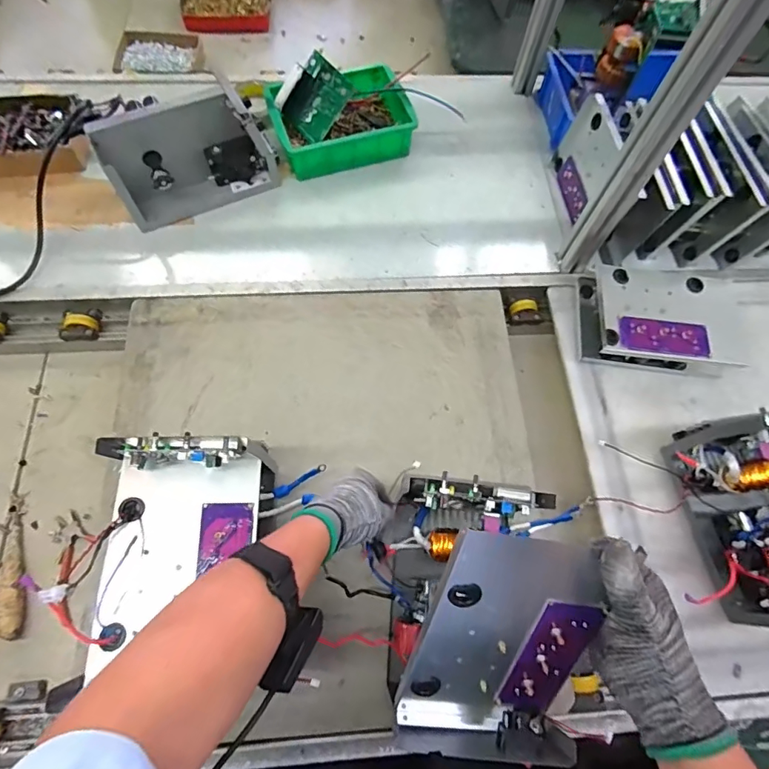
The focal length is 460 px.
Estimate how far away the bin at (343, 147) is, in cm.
87.4
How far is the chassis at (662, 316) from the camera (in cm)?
73.6
